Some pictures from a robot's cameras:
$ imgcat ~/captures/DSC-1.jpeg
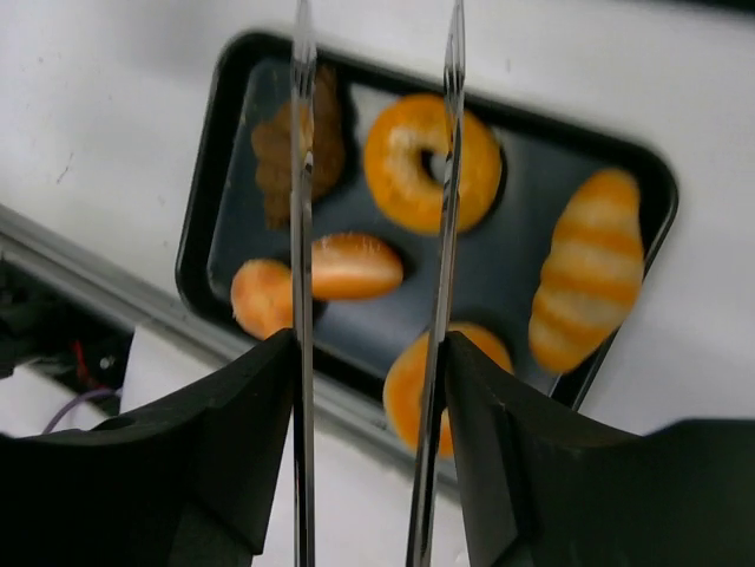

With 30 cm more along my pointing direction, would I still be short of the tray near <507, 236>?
no
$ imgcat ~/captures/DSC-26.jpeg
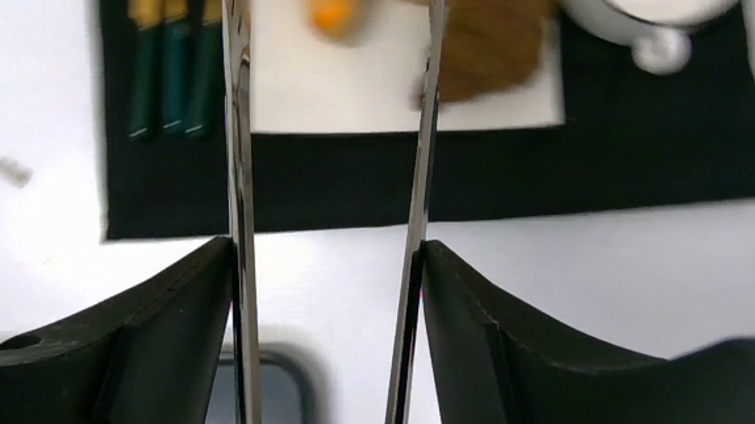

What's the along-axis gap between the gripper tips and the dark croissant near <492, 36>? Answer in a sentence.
Along where the gripper points, the separation between its tips and the dark croissant near <492, 36> is 19.5 cm.
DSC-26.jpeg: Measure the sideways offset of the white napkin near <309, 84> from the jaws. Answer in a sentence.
In the left-right direction, the white napkin near <309, 84> is displaced from the claw by 2.1 cm to the left.
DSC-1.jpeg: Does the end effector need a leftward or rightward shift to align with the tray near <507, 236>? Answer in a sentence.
To grasp the tray near <507, 236>, the jaws have to slide right.
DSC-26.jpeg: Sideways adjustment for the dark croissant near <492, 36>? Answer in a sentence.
The side-to-side move that centers the gripper on the dark croissant near <492, 36> is 9.5 cm to the right.
